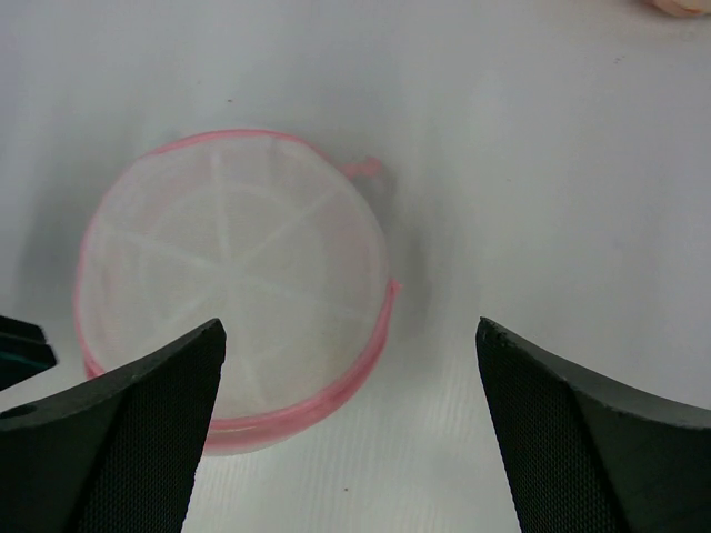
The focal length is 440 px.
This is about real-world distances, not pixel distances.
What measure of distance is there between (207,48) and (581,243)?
310 mm

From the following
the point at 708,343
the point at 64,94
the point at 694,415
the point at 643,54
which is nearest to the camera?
the point at 694,415

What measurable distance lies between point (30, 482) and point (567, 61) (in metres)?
0.366

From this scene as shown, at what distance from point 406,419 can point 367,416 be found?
2.6cm

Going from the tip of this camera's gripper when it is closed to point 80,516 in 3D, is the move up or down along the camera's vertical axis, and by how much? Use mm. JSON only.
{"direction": "down", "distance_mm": 21}

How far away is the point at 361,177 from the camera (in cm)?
30.9

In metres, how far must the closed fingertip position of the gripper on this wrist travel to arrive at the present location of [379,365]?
0.149

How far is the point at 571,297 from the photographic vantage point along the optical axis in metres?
0.288

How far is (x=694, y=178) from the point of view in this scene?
29.3 centimetres

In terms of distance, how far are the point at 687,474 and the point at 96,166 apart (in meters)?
0.373

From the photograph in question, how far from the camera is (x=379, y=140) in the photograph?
1.022 ft

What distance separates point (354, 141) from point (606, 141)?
6.92 inches

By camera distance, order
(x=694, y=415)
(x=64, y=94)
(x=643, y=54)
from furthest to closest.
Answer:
(x=64, y=94) > (x=643, y=54) > (x=694, y=415)

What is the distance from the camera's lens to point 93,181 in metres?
0.323

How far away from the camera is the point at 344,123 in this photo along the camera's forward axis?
31.5 centimetres

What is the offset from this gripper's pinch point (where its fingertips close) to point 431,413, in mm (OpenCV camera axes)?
(53, 75, 136)

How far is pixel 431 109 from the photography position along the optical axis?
312mm

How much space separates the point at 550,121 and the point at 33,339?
1.156ft

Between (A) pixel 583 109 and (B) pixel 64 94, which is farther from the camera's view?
(B) pixel 64 94

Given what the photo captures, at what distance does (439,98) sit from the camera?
1.026 feet

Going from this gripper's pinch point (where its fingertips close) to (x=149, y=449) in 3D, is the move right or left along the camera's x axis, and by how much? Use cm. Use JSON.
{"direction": "left", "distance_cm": 4.3}

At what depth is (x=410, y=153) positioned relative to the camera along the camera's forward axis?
0.309 m

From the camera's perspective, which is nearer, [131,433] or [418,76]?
[131,433]

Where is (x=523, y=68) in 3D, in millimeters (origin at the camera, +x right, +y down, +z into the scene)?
(123, -144, 311)

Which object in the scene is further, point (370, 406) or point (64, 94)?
point (64, 94)

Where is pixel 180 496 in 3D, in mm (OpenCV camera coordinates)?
(-44, 59, 111)

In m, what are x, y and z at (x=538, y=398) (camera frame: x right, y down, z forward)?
(0.042, 0.030, 0.099)
